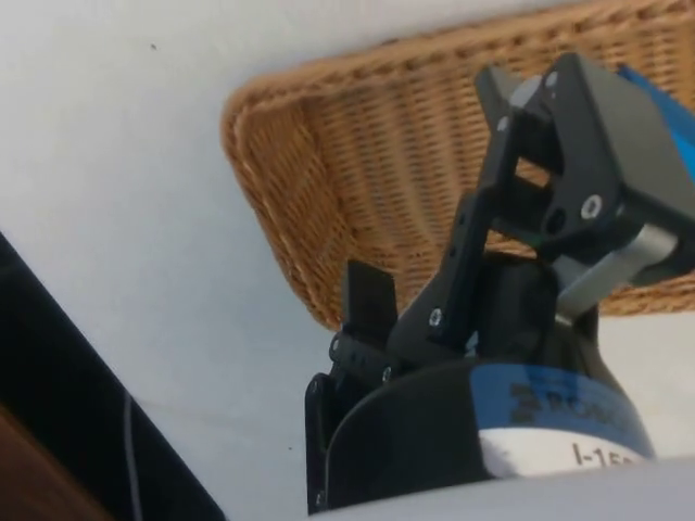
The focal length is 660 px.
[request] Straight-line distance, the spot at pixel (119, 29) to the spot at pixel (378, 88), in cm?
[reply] It comes to 14.8 centimeters.
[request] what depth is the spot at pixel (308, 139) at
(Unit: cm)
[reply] It's 38.2 centimeters away.
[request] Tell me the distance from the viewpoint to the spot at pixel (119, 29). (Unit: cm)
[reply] That's 37.0 centimeters.
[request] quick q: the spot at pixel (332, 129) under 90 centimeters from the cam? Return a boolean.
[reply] true
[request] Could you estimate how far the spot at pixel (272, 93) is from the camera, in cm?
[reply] Estimated at 31.0 centimeters.
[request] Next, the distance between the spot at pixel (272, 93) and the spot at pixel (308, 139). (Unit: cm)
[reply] The distance is about 7.3 centimeters.
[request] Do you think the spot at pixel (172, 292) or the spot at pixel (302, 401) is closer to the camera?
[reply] Should be the spot at pixel (172, 292).
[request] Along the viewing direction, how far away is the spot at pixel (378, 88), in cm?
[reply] It's roughly 35.9 centimeters from the lens.
